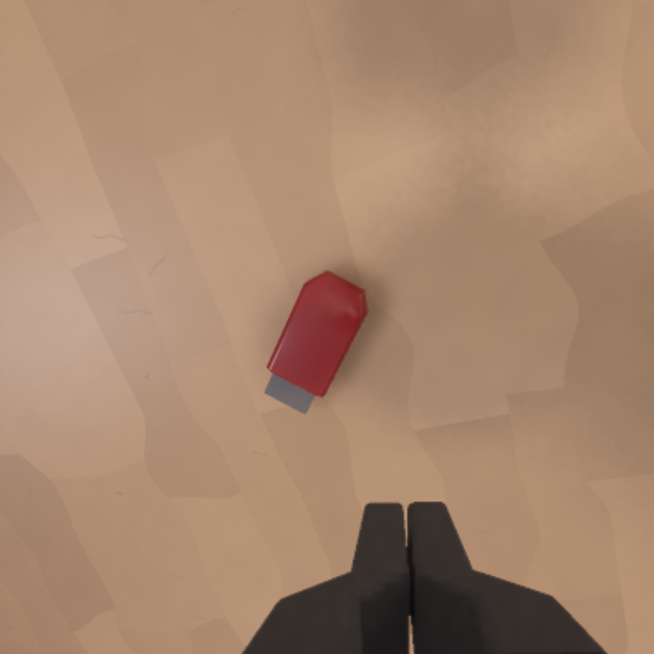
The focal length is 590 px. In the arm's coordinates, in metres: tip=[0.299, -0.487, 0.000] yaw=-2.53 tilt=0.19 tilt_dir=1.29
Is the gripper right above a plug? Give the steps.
Plug: at (315, 340)
Where the gripper would land: (433, 375)
Gap right in the image ~ -0.039 m
Gap up in the image ~ 0.015 m
Image right, in the arm's axes = (cos(yaw), sin(yaw)) = (cos(-2.53), sin(-2.53)) = (-0.819, -0.574)
Image up, in the arm's axes = (-sin(yaw), cos(yaw)) = (0.574, -0.819)
Move = gap right * image right + gap up * image up = -0.039 * (-0.819, -0.574) + 0.015 * (0.574, -0.819) = (0.041, 0.010) m
Target = tip + move = (0.299, -0.487) + (0.041, 0.010) = (0.340, -0.477) m
Distance to move = sqrt(0.041**2 + 0.010**2) = 0.042 m
Lined up (within 0.02 m)? 0.042 >= 0.02, so no
